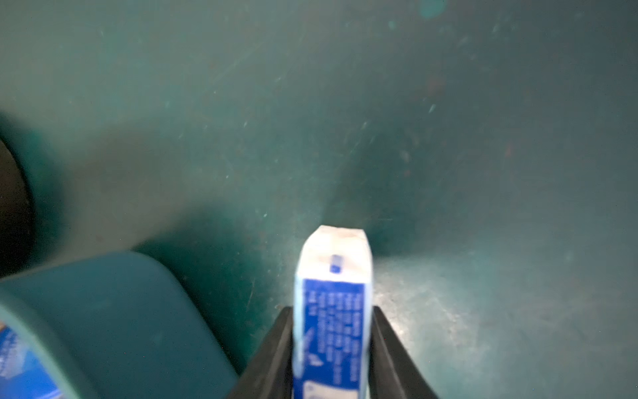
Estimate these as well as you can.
What's the straight-line gap from fingertip to the blue-and-white pocket tissue pack at (333, 273)? (Unit: mm) Number only. Answer: 34
